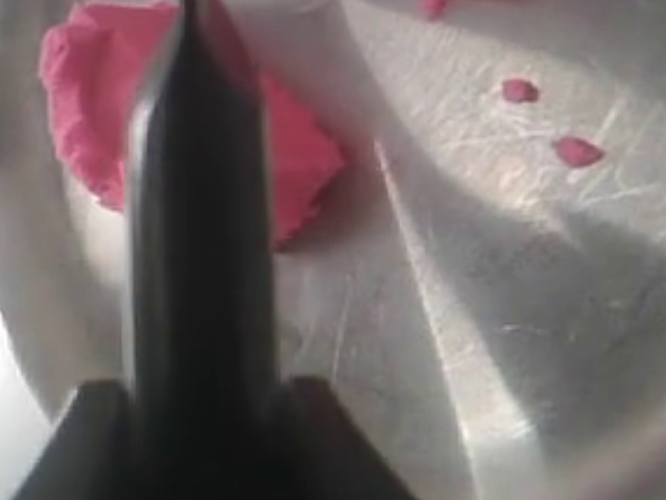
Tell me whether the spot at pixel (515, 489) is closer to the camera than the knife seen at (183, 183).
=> no
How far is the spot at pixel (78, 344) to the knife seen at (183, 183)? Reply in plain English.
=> Around 7.5 inches, point to point.
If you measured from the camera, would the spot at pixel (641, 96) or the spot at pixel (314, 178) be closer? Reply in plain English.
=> The spot at pixel (641, 96), by the look of it.
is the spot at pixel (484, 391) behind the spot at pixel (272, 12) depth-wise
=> no
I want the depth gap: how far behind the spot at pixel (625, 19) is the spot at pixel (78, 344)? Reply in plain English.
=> Roughly 3.0 inches farther from the camera.
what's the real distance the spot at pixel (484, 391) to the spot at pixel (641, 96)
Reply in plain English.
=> Straight line: 2.4 inches.
